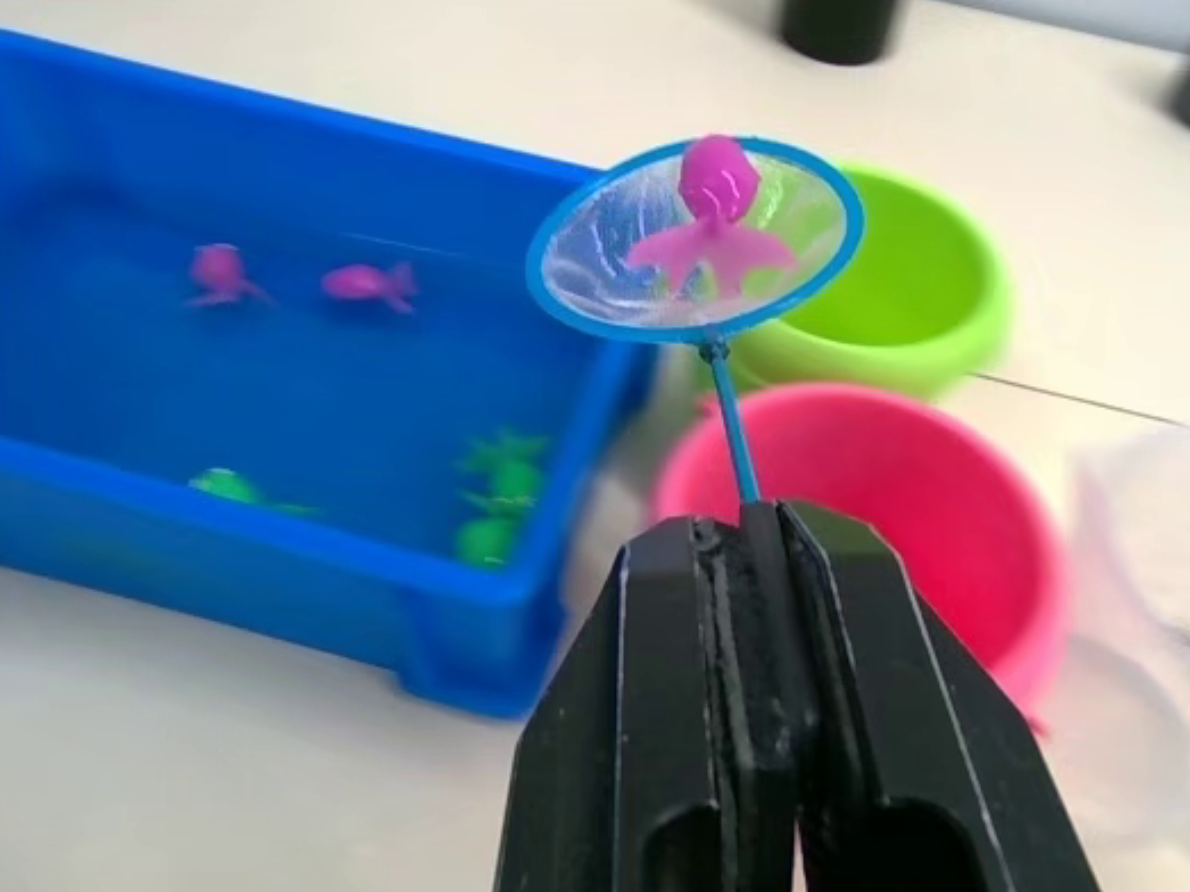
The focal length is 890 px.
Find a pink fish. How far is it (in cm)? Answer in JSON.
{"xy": [351, 283], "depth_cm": 36.4}
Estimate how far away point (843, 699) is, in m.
0.06
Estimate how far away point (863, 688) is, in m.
0.06
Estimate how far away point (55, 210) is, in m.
0.36
